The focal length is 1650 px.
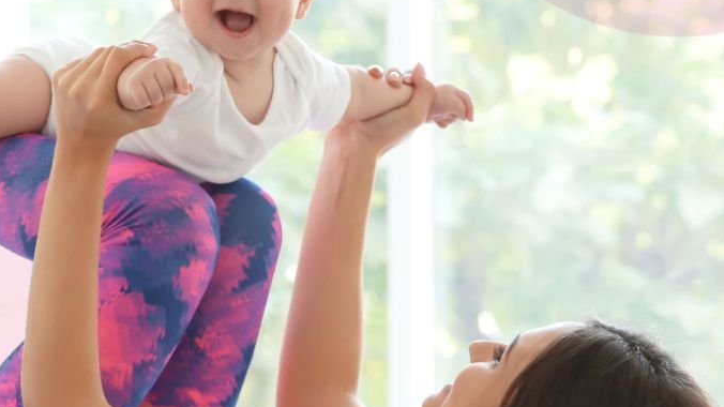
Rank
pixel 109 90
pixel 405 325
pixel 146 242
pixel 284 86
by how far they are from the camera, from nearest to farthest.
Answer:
pixel 109 90 < pixel 146 242 < pixel 284 86 < pixel 405 325

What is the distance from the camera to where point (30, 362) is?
3.97 feet

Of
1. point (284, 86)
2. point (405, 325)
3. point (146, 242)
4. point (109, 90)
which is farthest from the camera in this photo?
point (405, 325)

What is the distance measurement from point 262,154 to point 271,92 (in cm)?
7

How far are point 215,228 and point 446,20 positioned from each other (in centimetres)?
278

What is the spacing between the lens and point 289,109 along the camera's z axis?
167 cm

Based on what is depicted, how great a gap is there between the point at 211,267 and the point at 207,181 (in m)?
0.17

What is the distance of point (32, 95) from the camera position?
1587 millimetres

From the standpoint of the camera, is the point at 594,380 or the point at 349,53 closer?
the point at 594,380

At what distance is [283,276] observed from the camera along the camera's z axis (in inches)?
170

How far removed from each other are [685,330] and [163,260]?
276 centimetres

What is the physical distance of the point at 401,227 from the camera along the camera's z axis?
4.12m

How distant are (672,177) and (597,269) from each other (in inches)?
11.1

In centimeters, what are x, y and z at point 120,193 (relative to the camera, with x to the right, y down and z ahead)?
(-21, -1, 145)

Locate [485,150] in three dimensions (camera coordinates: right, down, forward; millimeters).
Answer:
(306, -131, 4176)

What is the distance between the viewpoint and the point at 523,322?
409cm

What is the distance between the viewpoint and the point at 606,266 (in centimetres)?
407

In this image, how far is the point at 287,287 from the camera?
4312mm

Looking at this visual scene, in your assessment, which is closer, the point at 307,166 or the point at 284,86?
the point at 284,86

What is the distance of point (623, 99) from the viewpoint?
4.08m

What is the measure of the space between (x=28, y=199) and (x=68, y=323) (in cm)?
33

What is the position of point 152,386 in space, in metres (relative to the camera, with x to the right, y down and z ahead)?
(-0.19, 0.17, 1.50)

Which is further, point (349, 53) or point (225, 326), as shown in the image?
point (349, 53)
